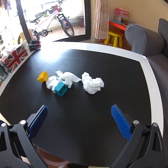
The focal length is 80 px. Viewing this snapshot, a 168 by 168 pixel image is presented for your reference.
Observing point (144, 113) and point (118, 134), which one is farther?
point (144, 113)

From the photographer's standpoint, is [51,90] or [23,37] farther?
[23,37]

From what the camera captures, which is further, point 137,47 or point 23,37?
point 23,37

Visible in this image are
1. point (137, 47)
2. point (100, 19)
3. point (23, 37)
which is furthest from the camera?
point (23, 37)

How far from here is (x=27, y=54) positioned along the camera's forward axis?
1.313ft

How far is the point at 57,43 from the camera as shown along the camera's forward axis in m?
0.464

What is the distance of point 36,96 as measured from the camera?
0.773 feet

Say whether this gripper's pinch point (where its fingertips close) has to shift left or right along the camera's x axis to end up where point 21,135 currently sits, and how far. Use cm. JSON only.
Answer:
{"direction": "left", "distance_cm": 4.7}

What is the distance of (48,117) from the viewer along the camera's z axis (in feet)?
0.644

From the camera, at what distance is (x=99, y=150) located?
0.143 meters

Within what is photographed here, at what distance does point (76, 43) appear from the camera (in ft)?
1.438

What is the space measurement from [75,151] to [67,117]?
0.316 feet

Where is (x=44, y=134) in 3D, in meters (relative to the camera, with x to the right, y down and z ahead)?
(-0.104, 0.139, 0.164)

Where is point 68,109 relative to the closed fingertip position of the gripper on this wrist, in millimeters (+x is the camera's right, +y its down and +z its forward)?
(-35, 35, 83)

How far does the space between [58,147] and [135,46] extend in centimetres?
69.4

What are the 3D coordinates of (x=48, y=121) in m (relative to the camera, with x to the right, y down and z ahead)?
(-0.097, 0.104, 0.189)

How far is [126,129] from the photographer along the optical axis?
6.7cm

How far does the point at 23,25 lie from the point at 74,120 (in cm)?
142.6

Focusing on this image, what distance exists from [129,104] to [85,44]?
39.0cm

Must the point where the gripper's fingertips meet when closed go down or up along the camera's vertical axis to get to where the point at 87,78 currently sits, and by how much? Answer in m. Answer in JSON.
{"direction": "up", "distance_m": 0.054}

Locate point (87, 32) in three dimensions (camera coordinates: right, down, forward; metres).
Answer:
(0.085, -0.976, 1.297)

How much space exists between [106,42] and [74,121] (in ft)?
4.726

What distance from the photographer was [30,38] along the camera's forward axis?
3.077 feet

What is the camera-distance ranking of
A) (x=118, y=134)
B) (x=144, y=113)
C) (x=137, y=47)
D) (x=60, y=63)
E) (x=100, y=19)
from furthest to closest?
(x=100, y=19) → (x=137, y=47) → (x=60, y=63) → (x=144, y=113) → (x=118, y=134)

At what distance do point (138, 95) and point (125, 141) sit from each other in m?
0.158

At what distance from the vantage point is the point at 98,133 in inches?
6.72

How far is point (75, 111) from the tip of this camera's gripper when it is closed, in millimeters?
90
